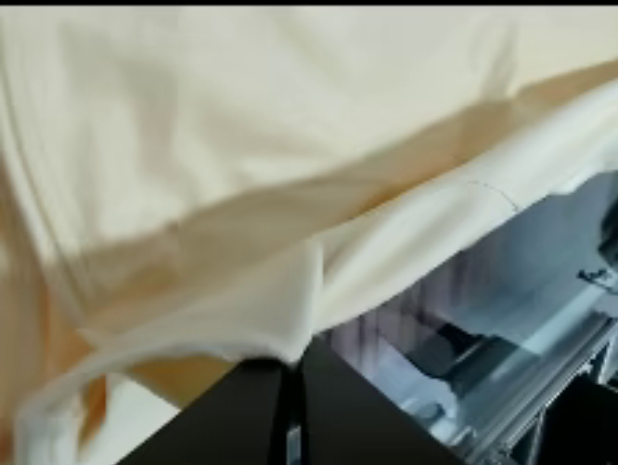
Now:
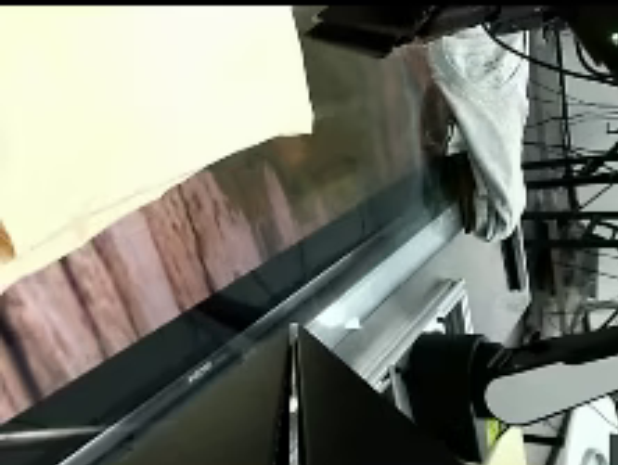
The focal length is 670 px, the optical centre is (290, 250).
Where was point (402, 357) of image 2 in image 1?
[552, 398]
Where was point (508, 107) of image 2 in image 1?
out of view
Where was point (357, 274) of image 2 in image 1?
[544, 313]
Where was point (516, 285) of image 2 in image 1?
out of view
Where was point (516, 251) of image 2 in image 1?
out of view
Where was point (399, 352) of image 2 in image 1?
[551, 392]
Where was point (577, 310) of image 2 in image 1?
out of view
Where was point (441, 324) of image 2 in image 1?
[589, 364]
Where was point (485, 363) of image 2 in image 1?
out of view
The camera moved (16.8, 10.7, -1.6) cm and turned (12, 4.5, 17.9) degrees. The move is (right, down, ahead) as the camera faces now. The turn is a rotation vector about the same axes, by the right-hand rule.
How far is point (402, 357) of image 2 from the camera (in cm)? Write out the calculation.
Same point in image 1: (552, 398)
Lens distortion: small
Without the rotation = (552, 398) rotated by (-12, -4.5, -17.9) degrees = (562, 460)
Disparity in x = 562 - 402 = 160 px
Pixels from centre = 562 - 290 = 272 px
Depth = (focal length * move right - pixels from centre * move ahead) / disparity = (670 * 16.8 - 272 * (-1.6)) / 160 = (11256 - (-435.2)) / 160 = 11691.2 / 160 = 73.1 cm
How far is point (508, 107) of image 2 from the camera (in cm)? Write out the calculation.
Same point in image 1: out of view, so can't triangulate
Depth by eye ≈ 90.8 cm
